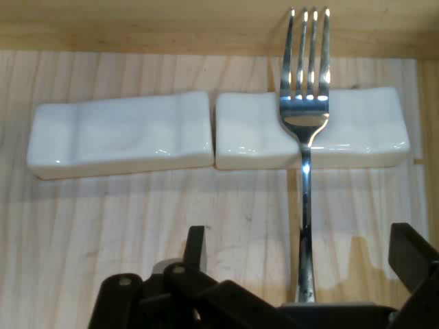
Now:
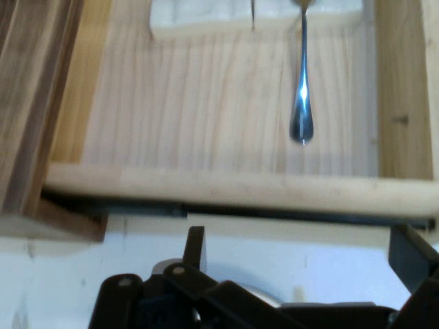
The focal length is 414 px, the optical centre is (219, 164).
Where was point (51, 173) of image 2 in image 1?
out of view
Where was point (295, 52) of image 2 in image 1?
[289, 214]
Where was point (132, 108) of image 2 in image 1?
out of view
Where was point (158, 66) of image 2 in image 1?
[47, 231]
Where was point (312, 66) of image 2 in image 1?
[320, 244]
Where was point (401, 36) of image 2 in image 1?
out of view
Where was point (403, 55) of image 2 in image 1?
out of view
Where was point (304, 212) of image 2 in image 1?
out of view
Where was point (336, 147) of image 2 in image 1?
out of view
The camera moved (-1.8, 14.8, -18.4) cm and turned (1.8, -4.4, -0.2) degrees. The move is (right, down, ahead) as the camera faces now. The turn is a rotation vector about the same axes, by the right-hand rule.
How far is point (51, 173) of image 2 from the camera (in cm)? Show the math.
Match in image 1: out of view, so can't triangulate
Depth by eye ≈ 30.2 cm
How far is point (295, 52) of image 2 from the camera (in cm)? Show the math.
Match in image 1: (289, 214)
Lens distortion: small
With the camera's turn undone = (289, 214) rotated by (-1.8, 4.4, 0.2) degrees = (322, 228)
Parallax in y = 228 - 52 = 176 px
Pixels from centre = 228 - 164 = 64 px
Depth = (focal length × move down - pixels from centre × move ahead) / parallax = (414 × 14.8 - 64 × (-18.4)) / 176 = (6127.2 - (-1177.6)) / 176 = 7304.8 / 176 = 41.5 cm
